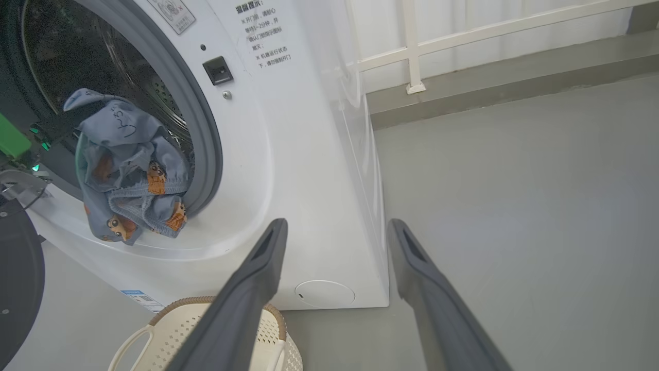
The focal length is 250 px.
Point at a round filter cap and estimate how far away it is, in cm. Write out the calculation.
Location: (324, 293)
Edges: (296, 294), (354, 294)
Span in the image = 354 - 296 = 58 px
Actual span ~ 10.3 cm
Depth = focal length * actual span / span in the image = 250 * 10.3 / 58 = 44.4 cm
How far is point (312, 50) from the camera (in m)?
0.20
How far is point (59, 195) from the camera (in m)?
0.37
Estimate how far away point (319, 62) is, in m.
0.21
